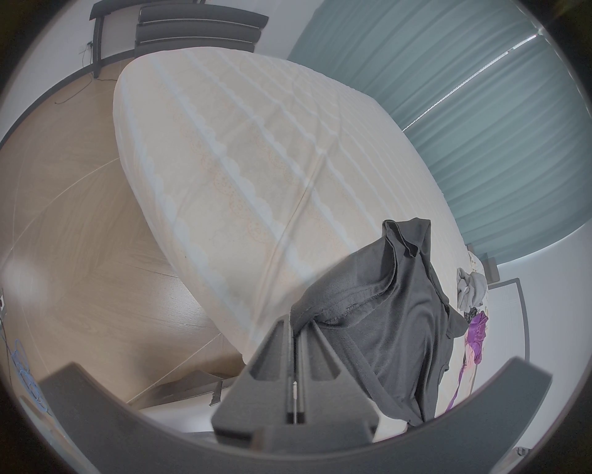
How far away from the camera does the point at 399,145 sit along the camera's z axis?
1.936 ft

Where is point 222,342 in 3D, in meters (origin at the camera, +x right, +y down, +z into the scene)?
(-0.233, 0.340, 0.426)

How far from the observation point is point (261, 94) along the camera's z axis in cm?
22.3

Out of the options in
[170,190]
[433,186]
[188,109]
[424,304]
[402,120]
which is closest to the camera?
[170,190]

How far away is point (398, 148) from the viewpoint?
1.821 feet

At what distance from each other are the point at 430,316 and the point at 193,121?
514 millimetres

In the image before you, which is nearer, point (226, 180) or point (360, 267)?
point (226, 180)

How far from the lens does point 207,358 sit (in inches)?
15.12

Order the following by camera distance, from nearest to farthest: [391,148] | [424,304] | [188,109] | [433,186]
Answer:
[188,109] < [424,304] < [391,148] < [433,186]

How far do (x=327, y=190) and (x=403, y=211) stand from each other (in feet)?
0.76

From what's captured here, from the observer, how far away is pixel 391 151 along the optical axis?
18.07 inches

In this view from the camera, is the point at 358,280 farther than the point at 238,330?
Yes

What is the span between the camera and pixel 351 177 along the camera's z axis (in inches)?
10.14

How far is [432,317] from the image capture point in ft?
0.81

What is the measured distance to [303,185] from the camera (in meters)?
0.19

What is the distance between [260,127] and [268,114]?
0.04m

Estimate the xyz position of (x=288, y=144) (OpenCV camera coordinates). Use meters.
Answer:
(-0.010, -0.130, 0.206)

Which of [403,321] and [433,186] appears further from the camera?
[433,186]

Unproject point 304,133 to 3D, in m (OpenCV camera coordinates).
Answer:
(0.015, -0.171, 0.236)

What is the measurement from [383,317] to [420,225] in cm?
21.6

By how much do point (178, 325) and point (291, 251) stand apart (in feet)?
1.59

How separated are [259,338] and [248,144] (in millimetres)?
209

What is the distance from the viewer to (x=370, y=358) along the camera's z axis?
0.493 ft
